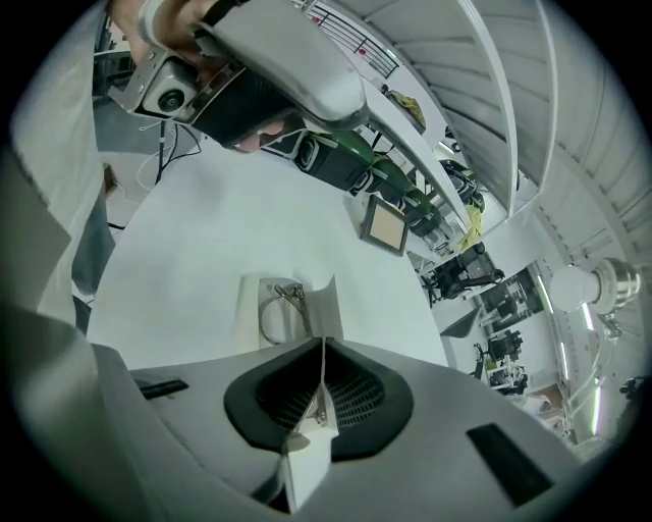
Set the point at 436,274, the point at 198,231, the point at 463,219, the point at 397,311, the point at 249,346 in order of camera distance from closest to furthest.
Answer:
the point at 249,346, the point at 198,231, the point at 397,311, the point at 463,219, the point at 436,274

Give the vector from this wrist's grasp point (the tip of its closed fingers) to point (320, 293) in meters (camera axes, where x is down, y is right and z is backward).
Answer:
(-0.017, 0.000, -0.059)

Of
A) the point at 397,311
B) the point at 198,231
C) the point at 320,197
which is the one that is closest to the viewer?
the point at 198,231

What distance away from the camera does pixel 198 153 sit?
0.20 meters

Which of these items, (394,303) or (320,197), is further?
(320,197)

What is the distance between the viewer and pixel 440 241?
112.6 cm

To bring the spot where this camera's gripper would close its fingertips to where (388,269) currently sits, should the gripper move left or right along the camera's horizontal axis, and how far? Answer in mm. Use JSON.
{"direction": "right", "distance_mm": 145}

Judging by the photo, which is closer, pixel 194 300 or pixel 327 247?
pixel 194 300

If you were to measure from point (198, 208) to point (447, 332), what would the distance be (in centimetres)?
134.7

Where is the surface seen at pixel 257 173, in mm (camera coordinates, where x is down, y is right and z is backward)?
(-168, -134, -260)

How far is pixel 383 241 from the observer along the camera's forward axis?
348 mm

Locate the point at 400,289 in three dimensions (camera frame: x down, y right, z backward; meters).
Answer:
(0.064, 0.165, -0.319)

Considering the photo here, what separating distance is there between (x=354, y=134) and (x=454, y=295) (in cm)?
211.4

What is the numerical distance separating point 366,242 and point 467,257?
296.3cm

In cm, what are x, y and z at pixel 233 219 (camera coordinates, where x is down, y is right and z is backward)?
(-5.4, -12.4, -18.3)

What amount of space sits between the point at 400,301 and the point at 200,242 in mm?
349

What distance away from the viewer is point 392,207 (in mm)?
360

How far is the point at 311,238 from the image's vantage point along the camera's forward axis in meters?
0.25

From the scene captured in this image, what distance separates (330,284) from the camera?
0.16m

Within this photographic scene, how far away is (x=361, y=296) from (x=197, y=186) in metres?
0.30

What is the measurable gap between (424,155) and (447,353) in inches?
52.29

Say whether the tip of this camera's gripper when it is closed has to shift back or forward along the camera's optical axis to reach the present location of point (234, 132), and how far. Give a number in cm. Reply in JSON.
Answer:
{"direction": "back", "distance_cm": 3.2}

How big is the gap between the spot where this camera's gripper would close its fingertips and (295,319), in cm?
5.2

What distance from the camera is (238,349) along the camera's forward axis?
11.3cm

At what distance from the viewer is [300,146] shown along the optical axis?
1.729 ft

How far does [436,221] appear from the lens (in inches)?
40.35

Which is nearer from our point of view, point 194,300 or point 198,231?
point 194,300
